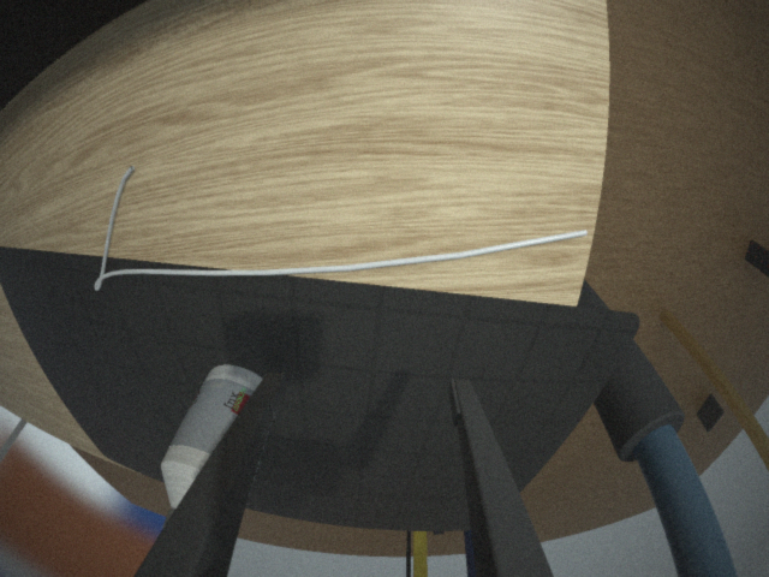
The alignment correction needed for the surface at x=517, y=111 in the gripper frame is 70 millimeters right and 116 millimeters up.
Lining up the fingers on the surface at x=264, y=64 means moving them 51 millimeters left and 140 millimeters up.
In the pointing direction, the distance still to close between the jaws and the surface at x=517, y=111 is 54 millimeters.
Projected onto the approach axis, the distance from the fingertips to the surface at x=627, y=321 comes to 64 millimeters.
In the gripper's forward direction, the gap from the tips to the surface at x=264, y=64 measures 53 millimeters.
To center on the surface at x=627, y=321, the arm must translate right.
